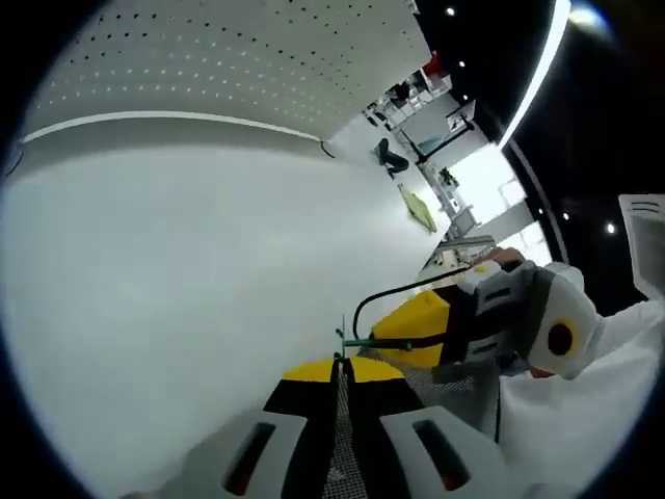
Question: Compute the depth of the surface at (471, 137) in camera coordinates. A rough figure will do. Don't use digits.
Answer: four hundred seventeen centimetres

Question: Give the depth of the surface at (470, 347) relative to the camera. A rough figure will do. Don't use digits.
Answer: twelve centimetres

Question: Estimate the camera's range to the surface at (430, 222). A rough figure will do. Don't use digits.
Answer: ninety-one centimetres

